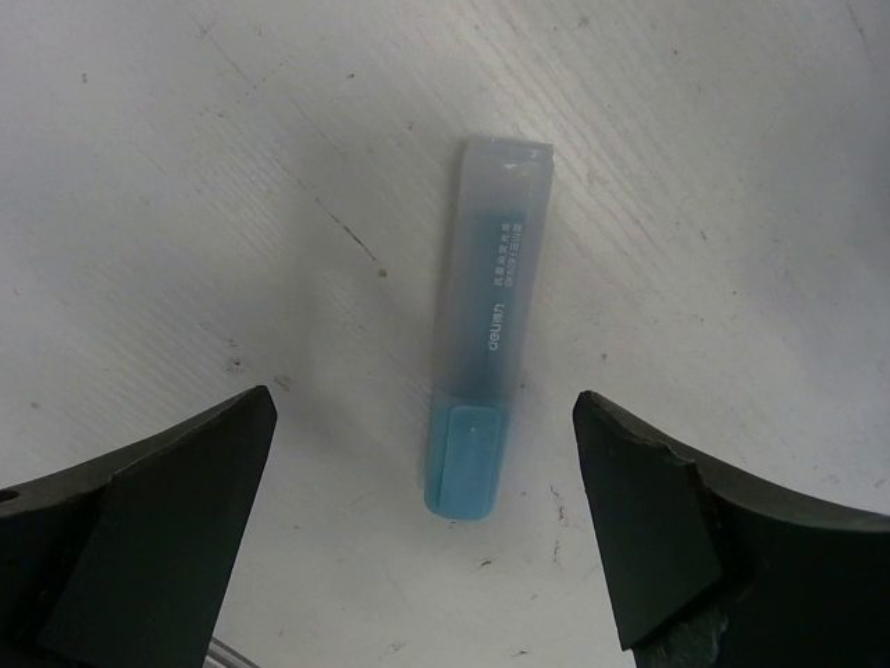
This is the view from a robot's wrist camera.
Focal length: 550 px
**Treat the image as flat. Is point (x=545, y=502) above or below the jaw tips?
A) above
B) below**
B) below

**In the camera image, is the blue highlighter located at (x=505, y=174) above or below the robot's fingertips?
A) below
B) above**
B) above

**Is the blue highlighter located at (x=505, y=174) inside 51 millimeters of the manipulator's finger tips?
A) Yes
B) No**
B) No

